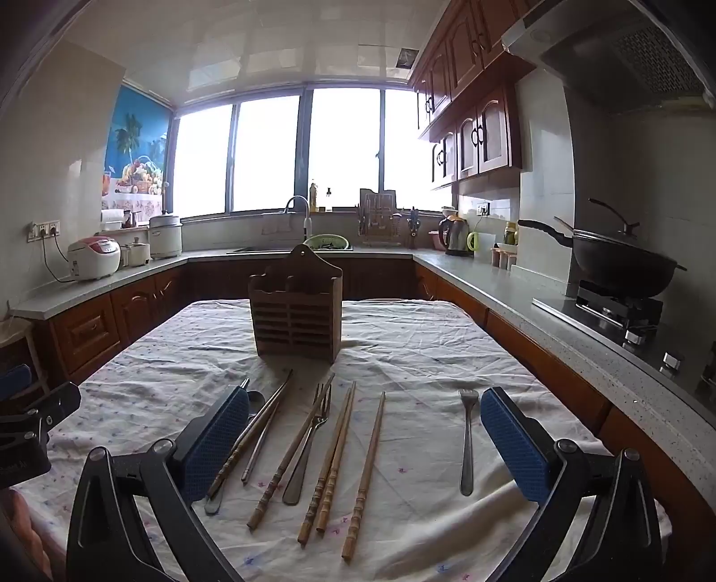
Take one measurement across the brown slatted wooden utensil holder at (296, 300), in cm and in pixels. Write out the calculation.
Actual size ≈ 18.8 cm
Edges: (293, 354), (297, 246)
Size in the image = sqrt((297 - 293)^2 + (354 - 246)^2) = 108 px
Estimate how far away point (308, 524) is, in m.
0.166
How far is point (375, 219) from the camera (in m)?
1.872
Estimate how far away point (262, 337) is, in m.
0.452
